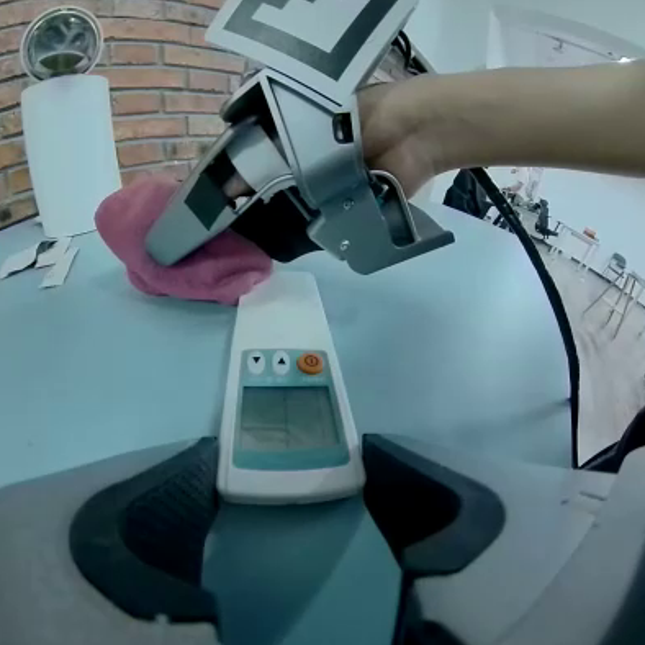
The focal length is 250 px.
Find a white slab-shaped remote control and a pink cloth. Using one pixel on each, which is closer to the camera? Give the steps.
White slab-shaped remote control: at (288, 442), depth ≈ 8.6 cm
Pink cloth: at (223, 270), depth ≈ 15.4 cm
Compare the depths: 8.6 < 15.4
Closer to the camera: white slab-shaped remote control
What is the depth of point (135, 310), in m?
0.165
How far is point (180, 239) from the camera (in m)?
0.128
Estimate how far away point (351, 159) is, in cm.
8.4
